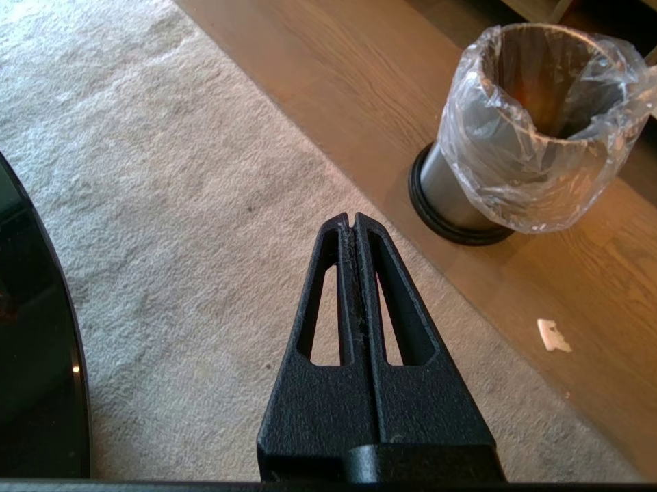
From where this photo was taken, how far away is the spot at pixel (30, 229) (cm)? 33.5
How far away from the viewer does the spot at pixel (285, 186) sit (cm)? 85.6
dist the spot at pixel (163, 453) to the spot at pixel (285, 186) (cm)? 49.6
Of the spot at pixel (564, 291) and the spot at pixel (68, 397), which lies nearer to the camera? spot at pixel (68, 397)
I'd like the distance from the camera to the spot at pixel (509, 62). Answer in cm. 65.4
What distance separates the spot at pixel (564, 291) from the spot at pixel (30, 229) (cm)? 81.9
